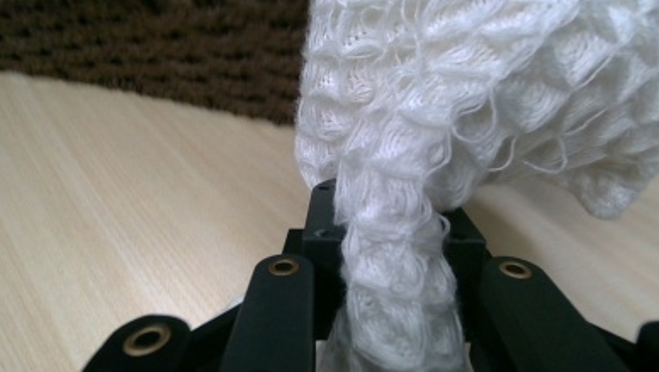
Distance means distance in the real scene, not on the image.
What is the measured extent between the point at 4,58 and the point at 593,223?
31.0cm

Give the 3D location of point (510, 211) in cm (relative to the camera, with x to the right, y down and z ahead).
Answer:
(7.2, 1.0, 14.4)

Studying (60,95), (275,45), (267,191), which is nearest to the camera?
(275,45)

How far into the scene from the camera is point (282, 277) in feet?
0.228

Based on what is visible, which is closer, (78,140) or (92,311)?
(92,311)

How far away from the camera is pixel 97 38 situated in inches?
6.75

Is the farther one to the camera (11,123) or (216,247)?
(11,123)

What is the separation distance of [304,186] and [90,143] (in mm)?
119

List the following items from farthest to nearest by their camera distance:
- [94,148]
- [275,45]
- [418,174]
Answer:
[94,148] → [275,45] → [418,174]

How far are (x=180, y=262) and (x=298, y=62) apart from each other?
0.094 meters

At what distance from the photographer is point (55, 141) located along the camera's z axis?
0.198 m

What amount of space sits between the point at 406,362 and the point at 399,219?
0.025 meters

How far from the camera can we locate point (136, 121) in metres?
0.197

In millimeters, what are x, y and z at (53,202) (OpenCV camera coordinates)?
(-131, 8, 178)

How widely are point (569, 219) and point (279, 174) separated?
0.121 meters

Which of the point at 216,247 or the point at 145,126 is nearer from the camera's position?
the point at 216,247

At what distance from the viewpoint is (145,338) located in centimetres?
6.0

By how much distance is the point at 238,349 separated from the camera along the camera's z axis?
0.053m

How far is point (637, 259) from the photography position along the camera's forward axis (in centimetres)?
12.9

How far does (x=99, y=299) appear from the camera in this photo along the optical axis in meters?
0.151

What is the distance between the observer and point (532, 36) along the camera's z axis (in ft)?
0.208

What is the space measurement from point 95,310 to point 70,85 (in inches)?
5.56

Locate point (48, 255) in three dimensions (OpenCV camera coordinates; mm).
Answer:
(-123, 31, 164)
